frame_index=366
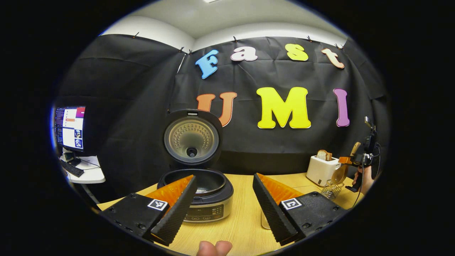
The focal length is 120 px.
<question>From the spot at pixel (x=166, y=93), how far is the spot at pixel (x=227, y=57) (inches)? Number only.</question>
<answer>22.8</answer>
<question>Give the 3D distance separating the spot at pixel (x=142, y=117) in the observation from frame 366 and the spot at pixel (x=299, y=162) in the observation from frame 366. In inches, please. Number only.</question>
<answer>41.7</answer>
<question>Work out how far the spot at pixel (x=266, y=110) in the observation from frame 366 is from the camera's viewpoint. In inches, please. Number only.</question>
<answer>24.8</answer>
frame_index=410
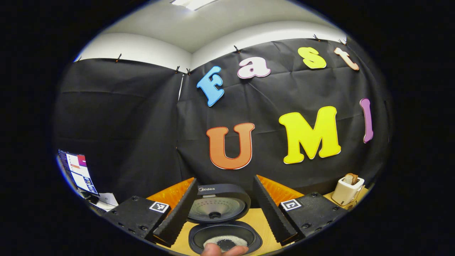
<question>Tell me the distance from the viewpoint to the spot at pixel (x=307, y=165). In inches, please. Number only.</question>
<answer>16.5</answer>
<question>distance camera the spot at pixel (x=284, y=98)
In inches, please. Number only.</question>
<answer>20.0</answer>
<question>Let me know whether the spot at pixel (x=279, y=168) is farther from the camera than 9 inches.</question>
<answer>Yes.</answer>
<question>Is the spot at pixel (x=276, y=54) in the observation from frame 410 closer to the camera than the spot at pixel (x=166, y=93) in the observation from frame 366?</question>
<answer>Yes.</answer>
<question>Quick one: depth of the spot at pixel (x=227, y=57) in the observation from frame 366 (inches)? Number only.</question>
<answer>29.3</answer>
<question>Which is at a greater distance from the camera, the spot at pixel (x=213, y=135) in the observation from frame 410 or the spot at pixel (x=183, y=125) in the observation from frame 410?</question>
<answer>spot at pixel (x=183, y=125) in the observation from frame 410</answer>
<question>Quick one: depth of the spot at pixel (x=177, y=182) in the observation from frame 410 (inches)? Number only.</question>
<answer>25.0</answer>
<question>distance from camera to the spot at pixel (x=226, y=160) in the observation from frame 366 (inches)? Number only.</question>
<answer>26.9</answer>
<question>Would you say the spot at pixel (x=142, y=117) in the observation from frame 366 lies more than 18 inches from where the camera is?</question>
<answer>Yes.</answer>
